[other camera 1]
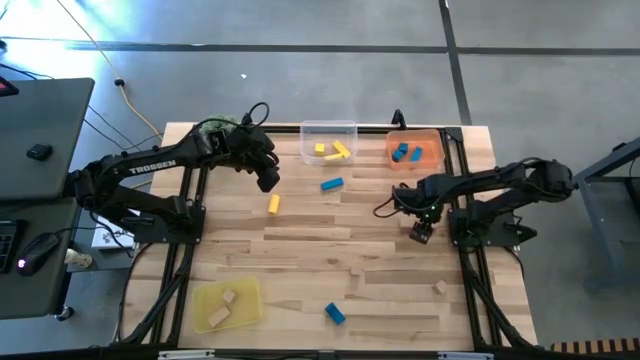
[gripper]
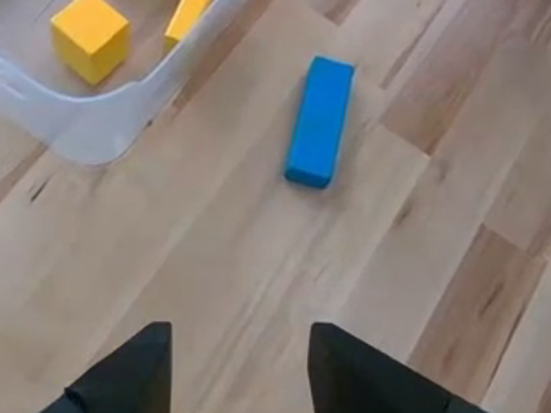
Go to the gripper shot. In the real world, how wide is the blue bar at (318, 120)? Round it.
Roughly 3cm.
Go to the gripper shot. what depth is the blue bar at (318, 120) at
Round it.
Roughly 31cm.
